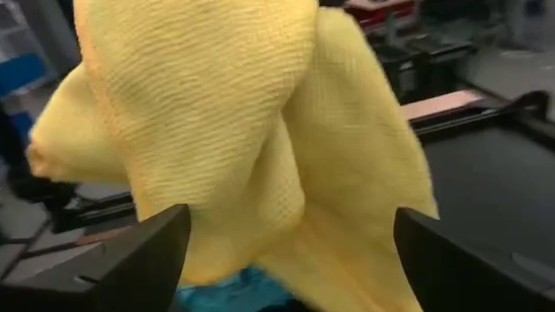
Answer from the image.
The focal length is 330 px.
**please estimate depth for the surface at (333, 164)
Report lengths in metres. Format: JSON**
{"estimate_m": 0.152}

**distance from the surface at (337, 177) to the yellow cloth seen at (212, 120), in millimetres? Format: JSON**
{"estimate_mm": 69}

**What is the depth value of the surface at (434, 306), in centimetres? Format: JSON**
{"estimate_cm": 8.7}

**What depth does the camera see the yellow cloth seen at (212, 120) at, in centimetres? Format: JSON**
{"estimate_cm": 11.4}

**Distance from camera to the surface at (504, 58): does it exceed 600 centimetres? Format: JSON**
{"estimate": false}

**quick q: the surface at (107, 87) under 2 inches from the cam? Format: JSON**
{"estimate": false}

